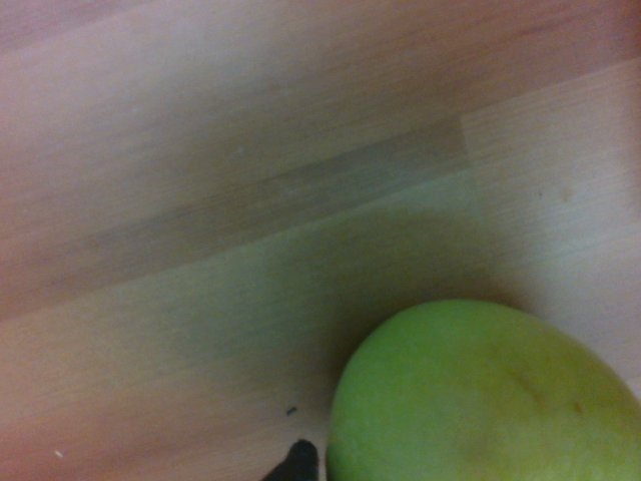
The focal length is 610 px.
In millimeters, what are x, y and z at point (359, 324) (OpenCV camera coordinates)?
(8, 20, 136)

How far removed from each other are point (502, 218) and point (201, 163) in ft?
0.20

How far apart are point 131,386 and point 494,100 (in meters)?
0.10

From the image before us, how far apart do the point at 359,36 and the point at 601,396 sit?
0.07m

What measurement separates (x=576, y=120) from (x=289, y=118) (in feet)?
0.18

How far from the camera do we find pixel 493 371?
10.2cm

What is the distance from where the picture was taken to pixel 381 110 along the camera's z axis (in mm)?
118

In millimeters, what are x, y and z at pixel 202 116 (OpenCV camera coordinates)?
(-23, -22, 115)

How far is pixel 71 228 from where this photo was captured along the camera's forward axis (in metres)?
0.12

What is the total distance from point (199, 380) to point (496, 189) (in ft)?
0.25

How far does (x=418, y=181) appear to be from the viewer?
124 mm

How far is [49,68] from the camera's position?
111mm

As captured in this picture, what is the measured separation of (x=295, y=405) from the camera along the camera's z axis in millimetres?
142

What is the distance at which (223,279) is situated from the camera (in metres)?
0.13

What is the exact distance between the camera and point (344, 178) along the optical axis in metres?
0.12

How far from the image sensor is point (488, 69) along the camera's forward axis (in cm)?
11.7

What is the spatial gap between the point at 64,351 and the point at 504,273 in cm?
9.7

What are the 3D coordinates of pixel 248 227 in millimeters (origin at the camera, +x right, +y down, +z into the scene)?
(-15, -1, 125)
